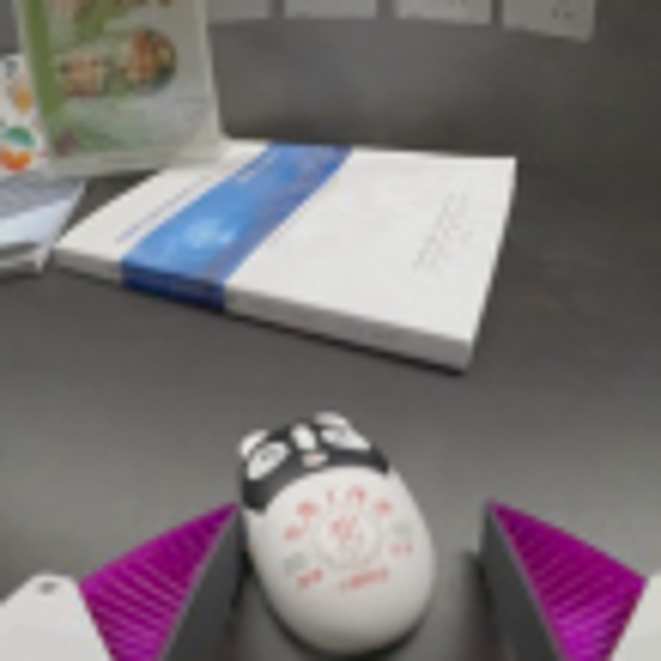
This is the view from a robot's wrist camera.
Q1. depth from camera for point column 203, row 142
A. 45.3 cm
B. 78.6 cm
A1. A

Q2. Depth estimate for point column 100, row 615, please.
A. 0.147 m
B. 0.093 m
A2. B

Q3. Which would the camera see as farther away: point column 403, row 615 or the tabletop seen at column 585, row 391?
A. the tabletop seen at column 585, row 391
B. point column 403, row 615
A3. A

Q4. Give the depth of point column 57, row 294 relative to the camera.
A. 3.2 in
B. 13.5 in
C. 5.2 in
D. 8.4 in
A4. B

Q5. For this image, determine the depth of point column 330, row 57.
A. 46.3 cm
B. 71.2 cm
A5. A

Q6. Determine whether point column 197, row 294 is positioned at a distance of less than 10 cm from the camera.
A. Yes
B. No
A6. B

